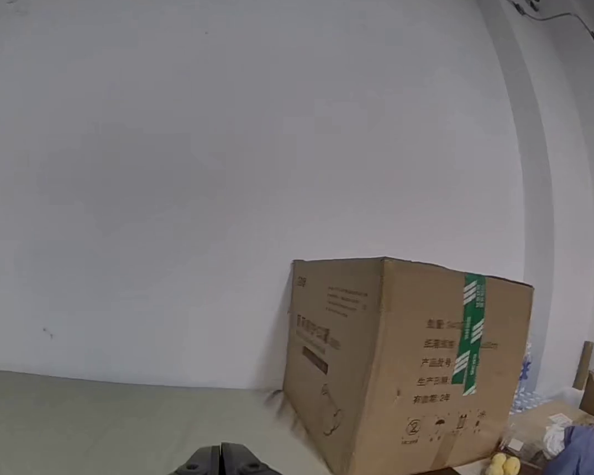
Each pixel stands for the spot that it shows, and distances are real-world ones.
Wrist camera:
Point (203, 125) lies at a distance from point (442, 260) of about 115.6 cm.
Point (261, 257) lies at a distance from point (332, 416) of about 62.4 cm.
Point (427, 184) lies at a distance from point (295, 125) of about 64.0 cm.
From the lens, point (94, 365) is about 91.1 cm away.
The estimated depth of point (261, 257) from the camera is 113.9 cm.
Comparing point (442, 260) with point (332, 416), the nearer to the camera is point (332, 416).
Point (203, 125) and point (427, 184) differ in depth, and the closer of them is point (203, 125).
